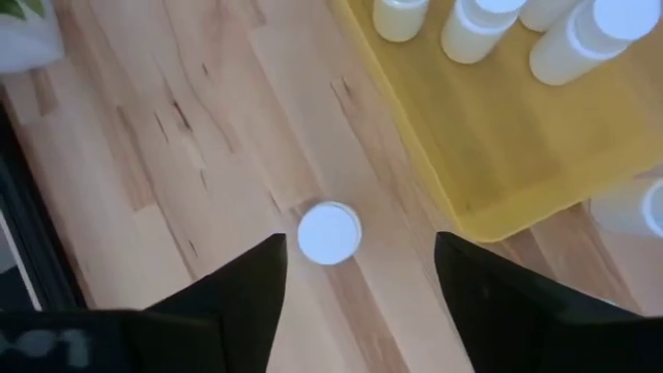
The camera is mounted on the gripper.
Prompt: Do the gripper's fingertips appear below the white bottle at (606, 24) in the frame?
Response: yes

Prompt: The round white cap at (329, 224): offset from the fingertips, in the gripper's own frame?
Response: left: 1.3 cm; down: 3.2 cm; forward: 8.4 cm

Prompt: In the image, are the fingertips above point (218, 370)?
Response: yes

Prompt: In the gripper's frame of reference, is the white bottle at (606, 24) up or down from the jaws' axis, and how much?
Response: up: 7.9 cm

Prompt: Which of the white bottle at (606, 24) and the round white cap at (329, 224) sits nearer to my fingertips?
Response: the round white cap

